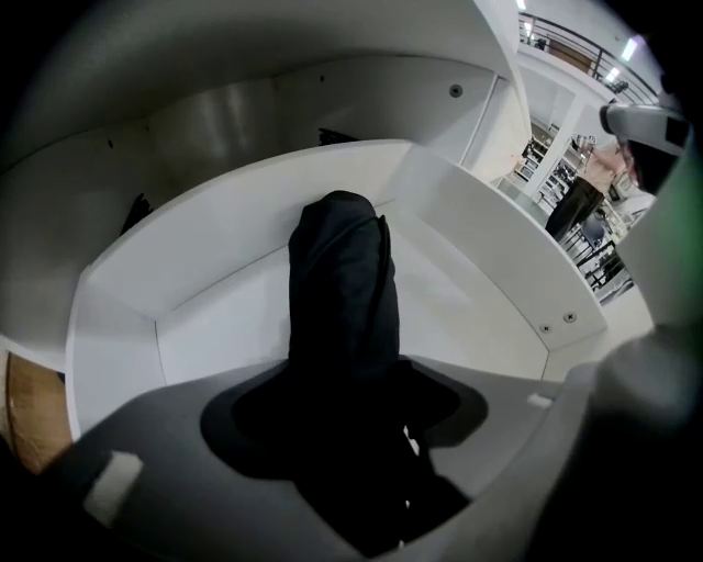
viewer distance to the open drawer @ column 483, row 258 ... 14.7 cm.
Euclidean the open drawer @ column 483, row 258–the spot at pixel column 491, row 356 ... 9.9 cm.
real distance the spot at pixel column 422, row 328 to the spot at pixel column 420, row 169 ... 16.9 cm.
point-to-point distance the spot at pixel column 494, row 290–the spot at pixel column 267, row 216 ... 22.9 cm.
